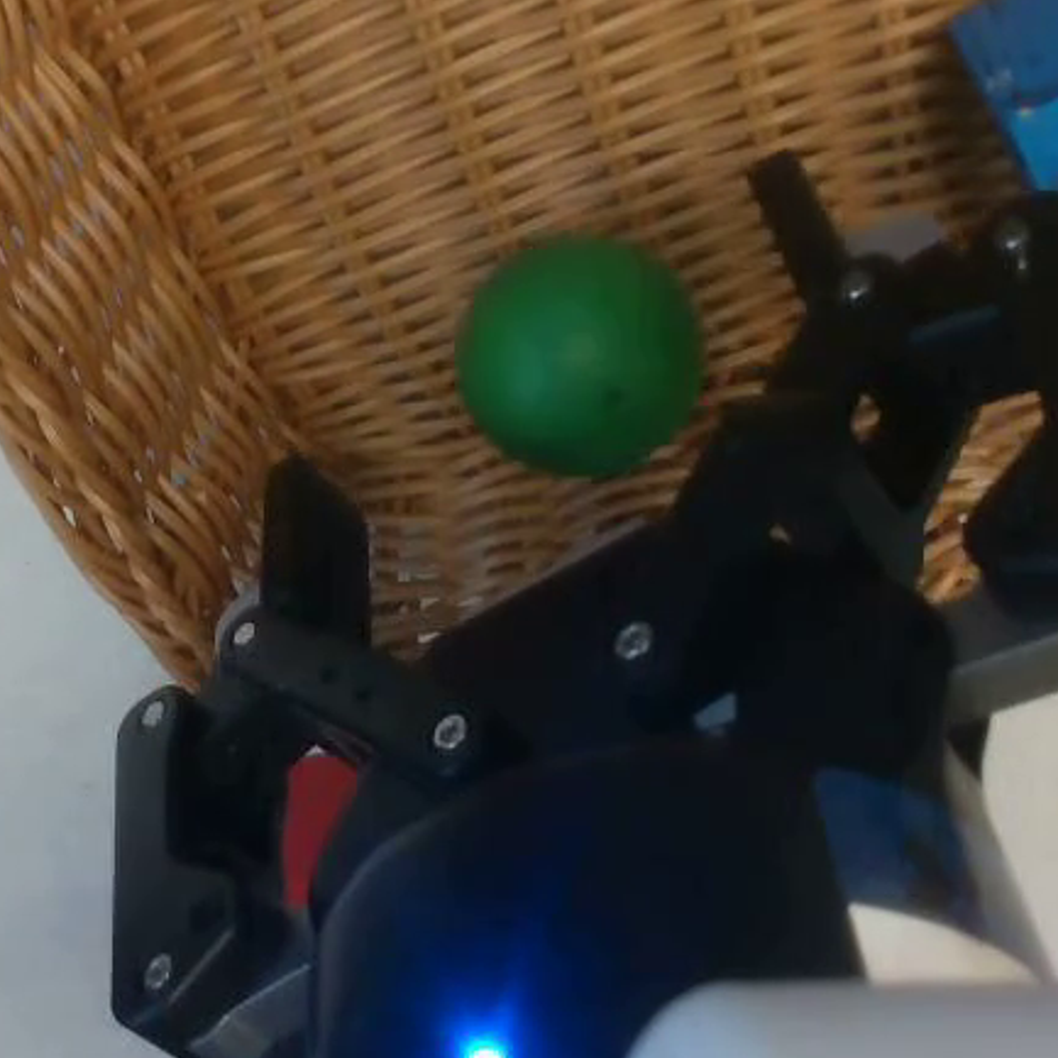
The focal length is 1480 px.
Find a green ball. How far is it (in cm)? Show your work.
Location: (582, 350)
Edge pixels: (460, 339), (700, 373)
Span in pixels = sqrt((700 - 460)^2 + (373 - 339)^2) = 242 px
True span: about 4.3 cm
Distance = focal length * true span / span in pixels = 1480 * 4.3 / 242 = 26.3 cm
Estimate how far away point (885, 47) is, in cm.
25.8
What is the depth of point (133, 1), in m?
0.270
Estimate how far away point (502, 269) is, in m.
0.271
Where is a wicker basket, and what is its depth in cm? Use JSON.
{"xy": [191, 191], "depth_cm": 28.8}
